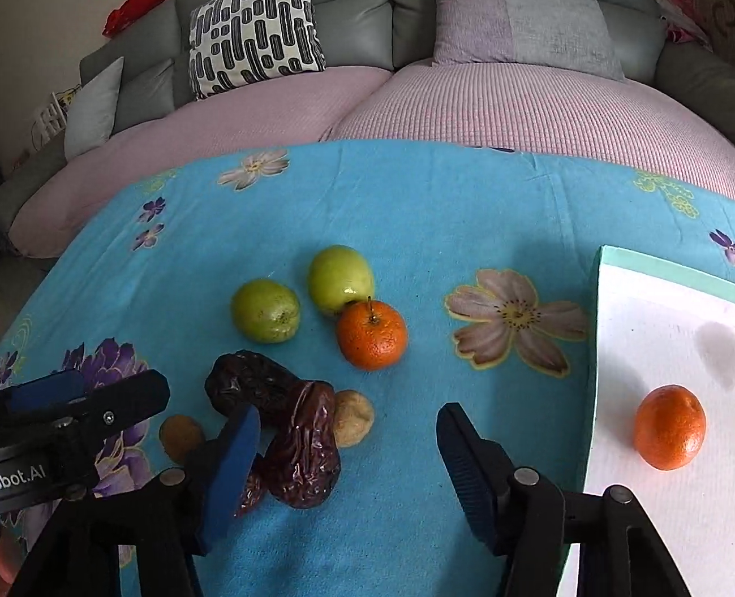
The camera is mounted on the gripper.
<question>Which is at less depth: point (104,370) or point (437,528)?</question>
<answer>point (437,528)</answer>
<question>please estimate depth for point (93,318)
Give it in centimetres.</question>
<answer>24.3</answer>
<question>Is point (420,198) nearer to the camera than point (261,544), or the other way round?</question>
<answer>point (261,544)</answer>
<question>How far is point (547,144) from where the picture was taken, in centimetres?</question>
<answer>31.8</answer>
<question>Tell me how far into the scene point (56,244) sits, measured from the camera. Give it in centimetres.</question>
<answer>73.7</answer>
